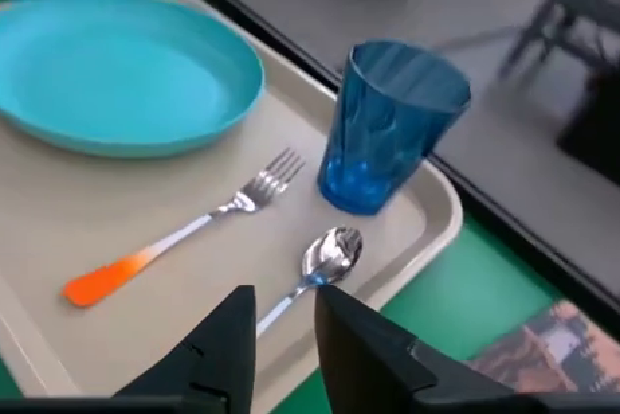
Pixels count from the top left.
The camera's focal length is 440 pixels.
If the image were flipped top to bottom before planning, on which side, left or right, would the handle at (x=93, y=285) appear?
(A) left
(B) right
A
A hand reaching in from which edge of the photo is more likely to knock the handle, right or left?
(A) left
(B) right
A
